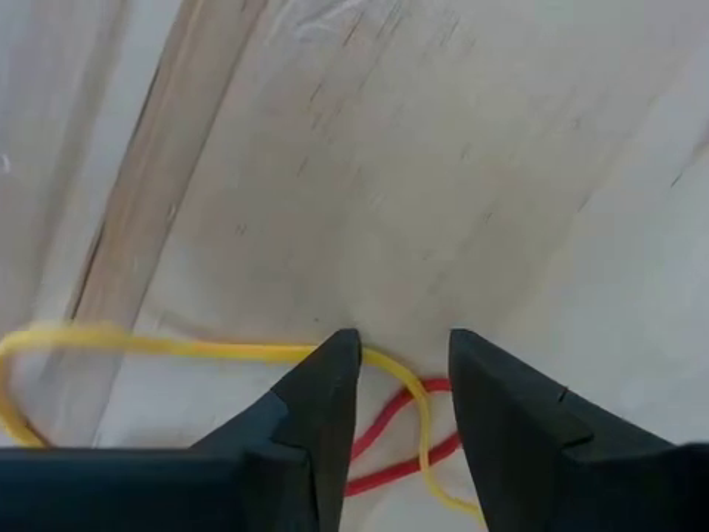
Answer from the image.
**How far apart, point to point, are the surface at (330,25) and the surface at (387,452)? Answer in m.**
0.095 m.

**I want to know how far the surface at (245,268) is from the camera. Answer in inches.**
3.7 in.

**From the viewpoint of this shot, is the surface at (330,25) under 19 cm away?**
Yes.

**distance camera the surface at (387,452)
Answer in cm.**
11.7 cm.

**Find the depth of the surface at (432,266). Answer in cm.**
9.8 cm.

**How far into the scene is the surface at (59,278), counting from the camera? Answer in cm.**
8.9 cm.

